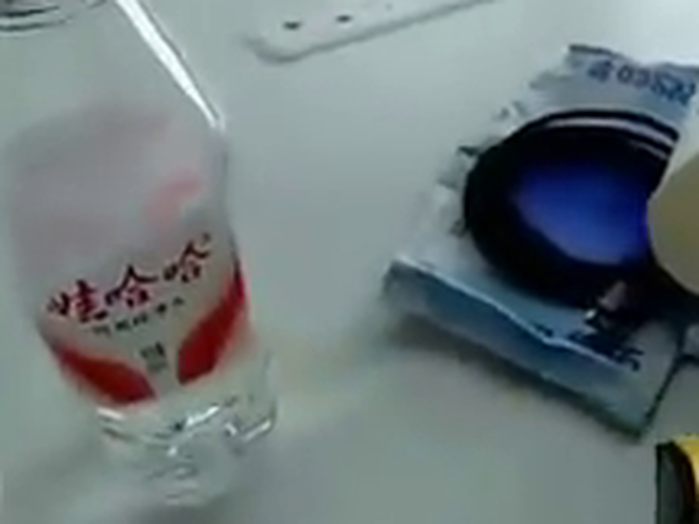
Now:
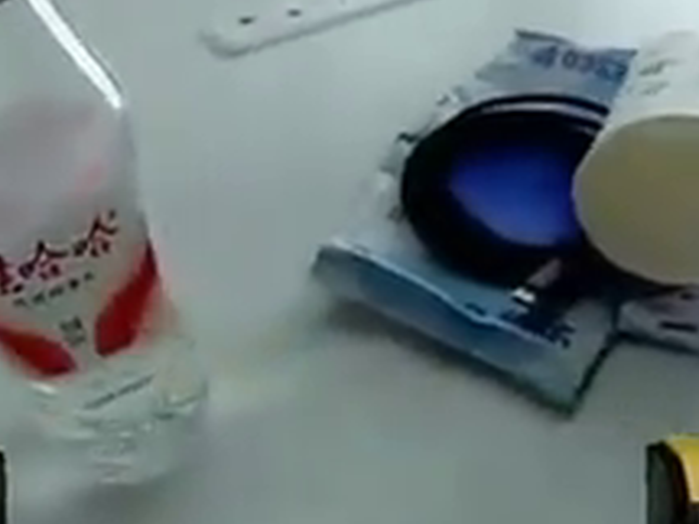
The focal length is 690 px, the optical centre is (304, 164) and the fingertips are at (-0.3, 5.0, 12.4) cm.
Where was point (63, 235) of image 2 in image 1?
[155, 260]
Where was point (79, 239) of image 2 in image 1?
[171, 263]
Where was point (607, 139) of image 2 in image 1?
[682, 163]
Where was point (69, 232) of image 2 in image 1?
[161, 257]
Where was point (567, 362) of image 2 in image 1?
[637, 386]
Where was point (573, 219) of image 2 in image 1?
[644, 241]
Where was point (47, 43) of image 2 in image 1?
[137, 51]
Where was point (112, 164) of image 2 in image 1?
[207, 182]
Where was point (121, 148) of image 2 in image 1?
[217, 166]
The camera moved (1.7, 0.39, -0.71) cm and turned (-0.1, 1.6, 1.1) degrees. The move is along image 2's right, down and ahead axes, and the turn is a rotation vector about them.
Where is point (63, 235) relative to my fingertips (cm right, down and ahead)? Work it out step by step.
Match in image 1: (155, 260)
Lens distortion: too large to triangulate
Depth by eye ≈ 13.7 cm
Right of the camera ≈ -5.0 cm
Down from the camera ≈ 1.5 cm
Offset = (right, down, depth) − fingertips = (-5.0, 1.5, 13.7) − (-0.3, 5.0, 12.4) = (-4.7, -3.5, 1.3) cm
Between the fingers? no
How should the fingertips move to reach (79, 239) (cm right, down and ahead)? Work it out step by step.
Match in image 1: (171, 263)
Lens distortion: too large to triangulate
Depth by eye ≈ 13.9 cm
Right of the camera ≈ -4.7 cm
Down from the camera ≈ 1.6 cm
Offset = (right, down, depth) − fingertips = (-4.7, 1.6, 13.9) − (-0.3, 5.0, 12.4) = (-4.4, -3.4, 1.5) cm
Between the fingers? no
